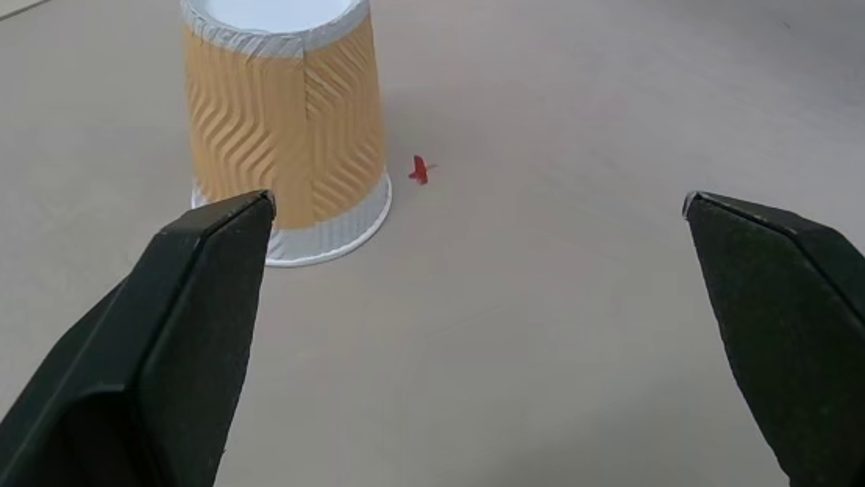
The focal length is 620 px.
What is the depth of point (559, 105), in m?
0.290
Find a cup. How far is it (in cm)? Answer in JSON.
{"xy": [280, 53], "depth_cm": 16.7}
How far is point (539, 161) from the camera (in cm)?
26.1
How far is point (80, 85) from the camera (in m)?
0.269
